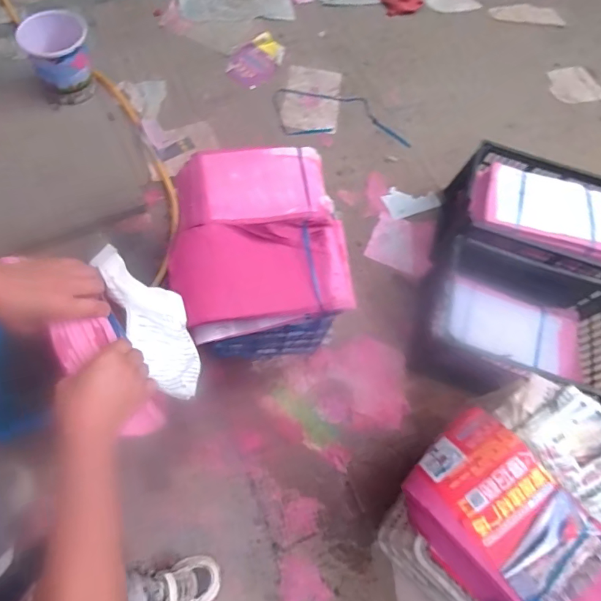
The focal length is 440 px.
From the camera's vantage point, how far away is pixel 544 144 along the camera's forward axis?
1.780 m

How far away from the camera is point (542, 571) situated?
0.897 m

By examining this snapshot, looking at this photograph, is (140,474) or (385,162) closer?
(140,474)

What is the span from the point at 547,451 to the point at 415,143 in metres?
1.168

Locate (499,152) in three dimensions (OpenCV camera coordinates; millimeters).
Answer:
(631, -486, 1443)

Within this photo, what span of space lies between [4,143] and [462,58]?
6.148 ft

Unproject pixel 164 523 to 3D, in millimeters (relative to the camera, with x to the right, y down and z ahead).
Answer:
(-337, 533, 1119)

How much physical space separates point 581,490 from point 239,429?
78.1cm

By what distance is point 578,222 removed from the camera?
1380 millimetres

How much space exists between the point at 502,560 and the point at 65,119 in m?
1.778

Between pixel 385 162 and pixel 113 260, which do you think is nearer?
pixel 113 260

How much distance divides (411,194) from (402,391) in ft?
2.401

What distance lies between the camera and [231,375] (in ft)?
4.331

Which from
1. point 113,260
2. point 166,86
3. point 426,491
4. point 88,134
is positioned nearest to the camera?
point 113,260

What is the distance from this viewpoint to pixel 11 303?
0.431 m

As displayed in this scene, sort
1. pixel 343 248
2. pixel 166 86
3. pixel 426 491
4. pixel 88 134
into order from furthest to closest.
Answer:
pixel 166 86
pixel 88 134
pixel 343 248
pixel 426 491

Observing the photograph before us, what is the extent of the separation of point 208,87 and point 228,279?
1132 mm

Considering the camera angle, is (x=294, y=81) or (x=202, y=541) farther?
(x=294, y=81)

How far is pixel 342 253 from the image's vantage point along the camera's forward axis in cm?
108.6

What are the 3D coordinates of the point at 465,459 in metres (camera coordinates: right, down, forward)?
(0.324, 0.310, 0.973)

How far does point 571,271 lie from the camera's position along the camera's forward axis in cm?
135.3

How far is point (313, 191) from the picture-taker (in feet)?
3.885

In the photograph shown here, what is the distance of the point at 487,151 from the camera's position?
57.71 inches
